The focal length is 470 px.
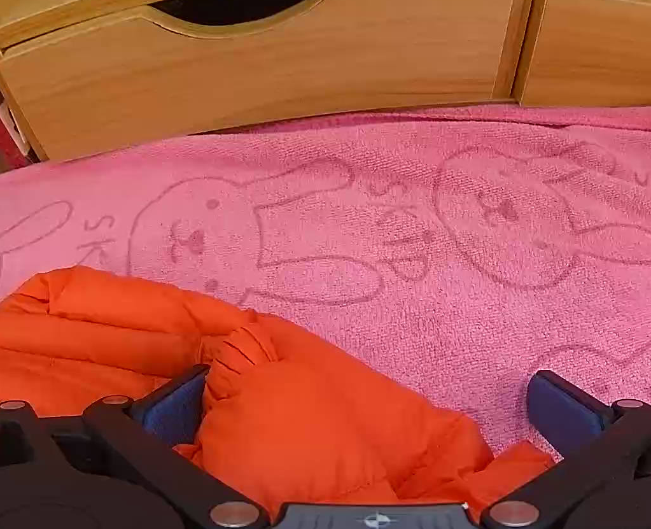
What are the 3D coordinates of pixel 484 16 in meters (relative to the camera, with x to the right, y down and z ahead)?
(0.065, -0.105, 0.174)

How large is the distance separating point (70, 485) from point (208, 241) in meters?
0.14

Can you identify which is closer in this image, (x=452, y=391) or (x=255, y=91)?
(x=452, y=391)

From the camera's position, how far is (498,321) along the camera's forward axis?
0.16m

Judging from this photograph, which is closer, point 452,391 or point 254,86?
point 452,391

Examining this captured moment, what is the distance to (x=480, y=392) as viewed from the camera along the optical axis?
146 millimetres

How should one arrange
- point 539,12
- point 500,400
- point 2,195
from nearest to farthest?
1. point 500,400
2. point 539,12
3. point 2,195

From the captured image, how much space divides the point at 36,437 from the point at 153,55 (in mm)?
157

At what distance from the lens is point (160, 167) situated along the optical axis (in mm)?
208

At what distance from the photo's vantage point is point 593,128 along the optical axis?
20.3 centimetres

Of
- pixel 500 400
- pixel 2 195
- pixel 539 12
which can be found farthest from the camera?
pixel 2 195

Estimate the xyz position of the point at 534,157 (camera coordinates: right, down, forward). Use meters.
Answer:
(0.093, -0.049, 0.197)

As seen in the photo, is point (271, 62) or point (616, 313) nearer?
point (616, 313)

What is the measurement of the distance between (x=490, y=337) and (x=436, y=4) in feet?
0.43

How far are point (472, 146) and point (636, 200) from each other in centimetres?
8.0

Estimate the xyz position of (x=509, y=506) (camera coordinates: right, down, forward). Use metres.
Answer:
(0.024, 0.033, 0.056)

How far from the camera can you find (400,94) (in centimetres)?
20.5

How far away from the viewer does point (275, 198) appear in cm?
19.5

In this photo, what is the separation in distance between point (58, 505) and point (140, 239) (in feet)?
0.49

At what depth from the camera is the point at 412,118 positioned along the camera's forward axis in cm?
21.4

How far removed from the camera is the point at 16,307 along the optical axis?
0.469ft

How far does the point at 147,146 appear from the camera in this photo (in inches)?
8.36

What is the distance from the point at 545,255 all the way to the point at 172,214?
154mm
